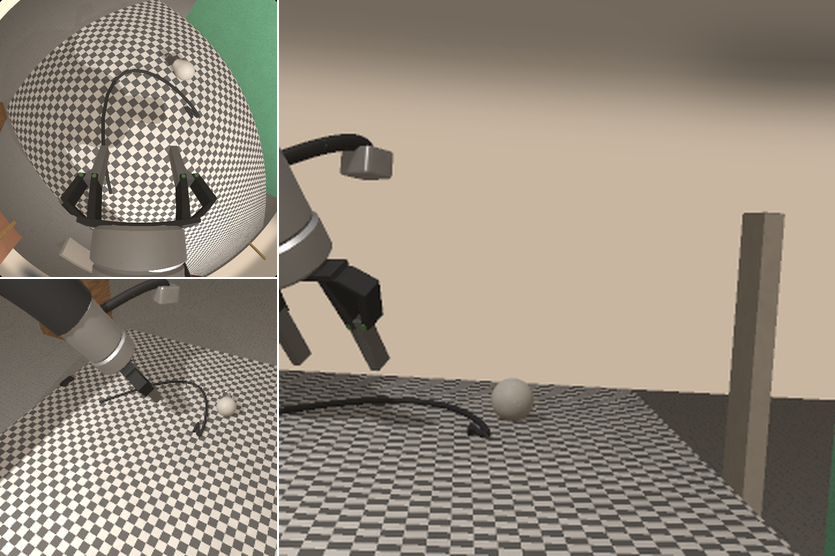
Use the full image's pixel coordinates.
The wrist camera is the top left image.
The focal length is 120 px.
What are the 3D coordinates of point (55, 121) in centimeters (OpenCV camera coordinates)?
(-15.6, -3.1, 18.9)

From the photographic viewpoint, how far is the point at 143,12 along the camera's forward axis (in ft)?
0.578

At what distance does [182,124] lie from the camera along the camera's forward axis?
0.678 ft

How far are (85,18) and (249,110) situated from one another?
4.841 feet

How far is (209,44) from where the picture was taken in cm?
19.5

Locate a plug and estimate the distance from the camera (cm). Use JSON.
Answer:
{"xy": [63, 204], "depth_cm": 19.8}

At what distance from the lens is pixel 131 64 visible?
19.0 cm

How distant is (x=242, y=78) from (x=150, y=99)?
50.2cm

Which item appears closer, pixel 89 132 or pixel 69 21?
pixel 89 132

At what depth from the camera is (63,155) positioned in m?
0.196

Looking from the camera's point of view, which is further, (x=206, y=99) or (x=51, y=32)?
(x=51, y=32)

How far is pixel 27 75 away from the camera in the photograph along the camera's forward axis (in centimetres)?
70.6

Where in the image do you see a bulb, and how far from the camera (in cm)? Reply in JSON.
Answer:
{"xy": [181, 68], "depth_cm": 16.5}

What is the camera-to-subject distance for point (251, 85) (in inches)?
12.55

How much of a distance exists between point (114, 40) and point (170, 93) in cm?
15.6

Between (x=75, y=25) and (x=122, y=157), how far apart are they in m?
1.379

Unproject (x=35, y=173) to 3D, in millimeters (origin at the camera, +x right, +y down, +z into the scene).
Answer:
(-962, 330, 804)

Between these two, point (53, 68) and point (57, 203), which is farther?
point (57, 203)

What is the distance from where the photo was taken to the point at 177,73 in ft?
0.577
